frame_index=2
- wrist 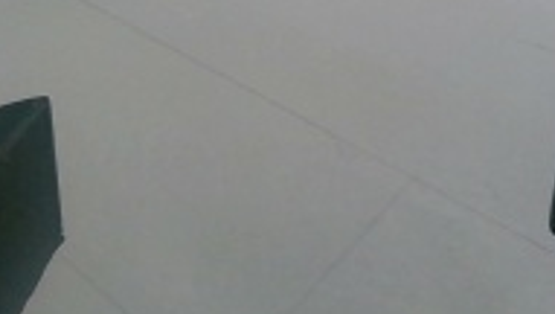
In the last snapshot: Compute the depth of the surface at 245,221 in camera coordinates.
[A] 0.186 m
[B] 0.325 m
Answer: A
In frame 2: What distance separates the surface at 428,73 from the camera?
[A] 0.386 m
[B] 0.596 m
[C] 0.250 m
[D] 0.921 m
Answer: C
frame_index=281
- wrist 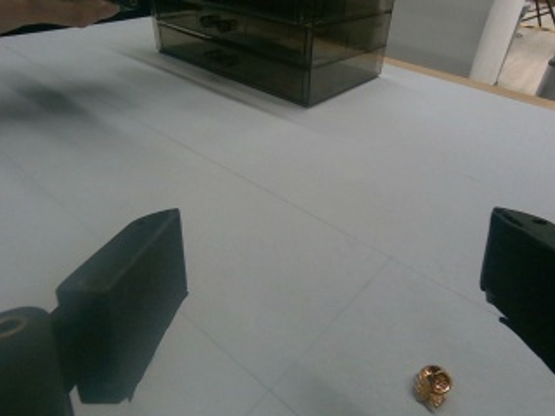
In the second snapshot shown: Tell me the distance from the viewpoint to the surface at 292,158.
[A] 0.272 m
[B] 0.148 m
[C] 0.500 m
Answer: A
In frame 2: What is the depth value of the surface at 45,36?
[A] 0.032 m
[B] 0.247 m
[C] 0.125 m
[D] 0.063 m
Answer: B
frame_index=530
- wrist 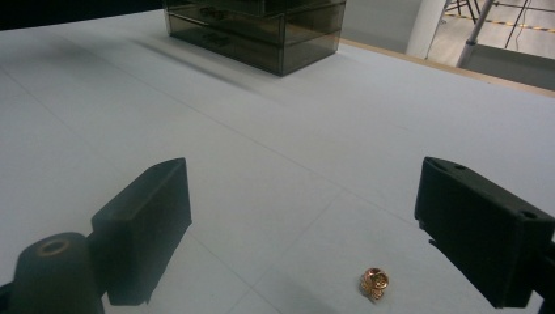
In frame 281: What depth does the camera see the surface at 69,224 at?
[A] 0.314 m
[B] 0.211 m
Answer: B
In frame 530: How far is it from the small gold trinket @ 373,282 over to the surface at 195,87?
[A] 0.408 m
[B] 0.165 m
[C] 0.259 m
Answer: C
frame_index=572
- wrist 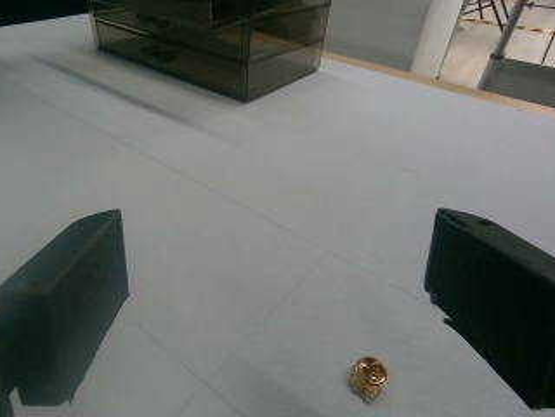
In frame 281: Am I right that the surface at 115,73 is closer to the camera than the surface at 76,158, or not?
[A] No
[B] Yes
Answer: A
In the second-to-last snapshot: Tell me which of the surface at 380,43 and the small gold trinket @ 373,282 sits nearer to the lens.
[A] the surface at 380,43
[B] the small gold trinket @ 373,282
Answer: B
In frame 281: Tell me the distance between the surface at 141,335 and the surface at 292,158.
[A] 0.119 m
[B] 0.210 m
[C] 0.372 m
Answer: B
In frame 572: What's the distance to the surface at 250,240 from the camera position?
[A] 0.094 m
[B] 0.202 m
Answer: B
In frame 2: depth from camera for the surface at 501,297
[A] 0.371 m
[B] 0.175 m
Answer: B
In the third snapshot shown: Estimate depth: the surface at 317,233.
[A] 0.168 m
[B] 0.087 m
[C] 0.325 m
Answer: A
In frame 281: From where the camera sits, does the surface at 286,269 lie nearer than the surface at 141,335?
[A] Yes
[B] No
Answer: B
